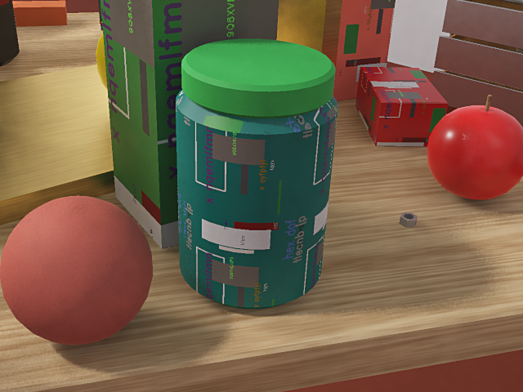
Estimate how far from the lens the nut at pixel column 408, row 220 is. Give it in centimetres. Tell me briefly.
Depth: 40.7 cm.
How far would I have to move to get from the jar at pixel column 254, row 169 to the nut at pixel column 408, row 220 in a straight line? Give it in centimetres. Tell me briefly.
roughly 15.2 cm
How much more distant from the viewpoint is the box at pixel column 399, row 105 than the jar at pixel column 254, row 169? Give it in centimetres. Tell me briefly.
Roughly 20.4 cm farther from the camera.
